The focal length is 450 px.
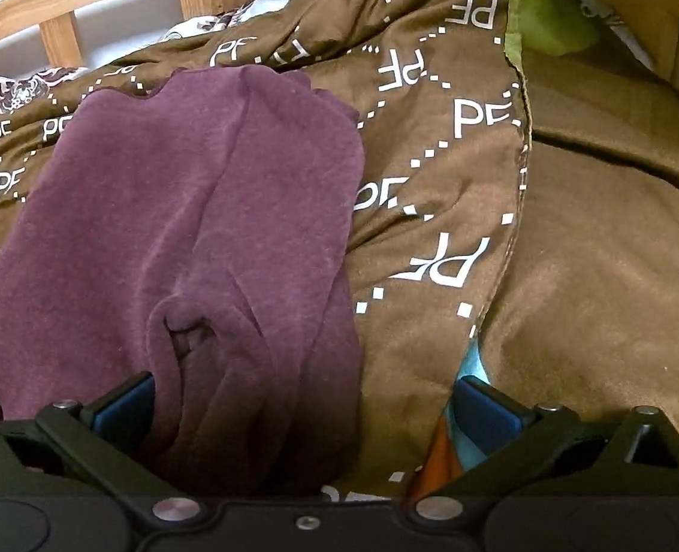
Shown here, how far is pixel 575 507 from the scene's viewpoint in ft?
0.176

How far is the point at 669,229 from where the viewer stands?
0.504 feet

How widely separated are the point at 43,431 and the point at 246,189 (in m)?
0.141

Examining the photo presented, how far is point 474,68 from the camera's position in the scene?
0.228 meters

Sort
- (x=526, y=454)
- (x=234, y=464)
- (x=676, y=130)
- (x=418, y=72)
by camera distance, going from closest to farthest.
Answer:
(x=526, y=454)
(x=234, y=464)
(x=676, y=130)
(x=418, y=72)

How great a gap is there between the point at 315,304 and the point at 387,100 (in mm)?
145

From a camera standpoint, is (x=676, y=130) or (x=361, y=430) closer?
(x=361, y=430)

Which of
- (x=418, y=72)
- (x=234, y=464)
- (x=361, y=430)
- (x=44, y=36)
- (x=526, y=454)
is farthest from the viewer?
(x=44, y=36)

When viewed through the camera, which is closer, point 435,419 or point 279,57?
point 435,419

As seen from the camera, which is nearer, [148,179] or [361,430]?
[361,430]

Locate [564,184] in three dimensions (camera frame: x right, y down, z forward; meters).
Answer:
(0.101, -0.040, 0.181)

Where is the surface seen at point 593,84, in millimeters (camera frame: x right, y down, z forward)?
(154, -113, 221)

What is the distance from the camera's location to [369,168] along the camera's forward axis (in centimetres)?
21.6

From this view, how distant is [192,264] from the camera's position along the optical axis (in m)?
0.169

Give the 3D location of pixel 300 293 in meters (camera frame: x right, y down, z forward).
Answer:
(-0.014, 0.006, 0.163)

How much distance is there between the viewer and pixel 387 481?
4.98 inches

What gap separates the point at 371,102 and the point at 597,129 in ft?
0.427

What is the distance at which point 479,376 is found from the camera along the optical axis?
14.0cm

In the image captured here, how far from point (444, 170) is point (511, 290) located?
60mm

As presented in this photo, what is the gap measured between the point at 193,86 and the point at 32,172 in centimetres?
16.6

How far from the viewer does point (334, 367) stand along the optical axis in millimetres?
149

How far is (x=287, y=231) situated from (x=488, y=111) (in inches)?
4.78

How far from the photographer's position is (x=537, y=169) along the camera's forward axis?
0.621ft
